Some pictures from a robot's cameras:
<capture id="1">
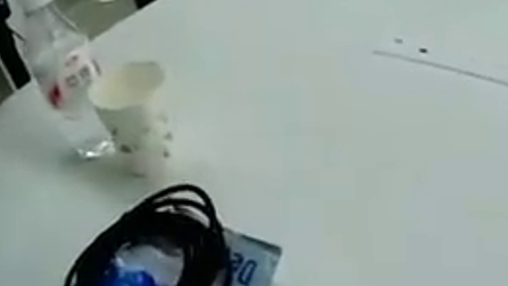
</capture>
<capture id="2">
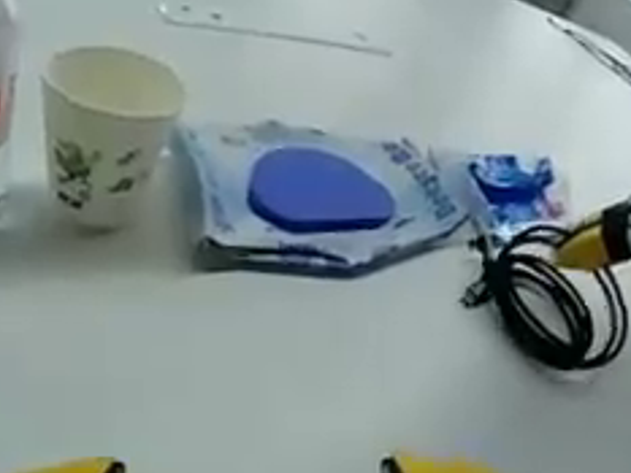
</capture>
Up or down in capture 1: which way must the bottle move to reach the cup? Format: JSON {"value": "down"}
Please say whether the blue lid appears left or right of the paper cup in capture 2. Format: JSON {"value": "right"}
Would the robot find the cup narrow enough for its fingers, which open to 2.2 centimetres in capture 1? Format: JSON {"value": false}
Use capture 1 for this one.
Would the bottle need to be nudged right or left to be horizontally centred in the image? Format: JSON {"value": "right"}
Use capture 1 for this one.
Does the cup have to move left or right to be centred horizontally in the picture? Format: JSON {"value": "right"}
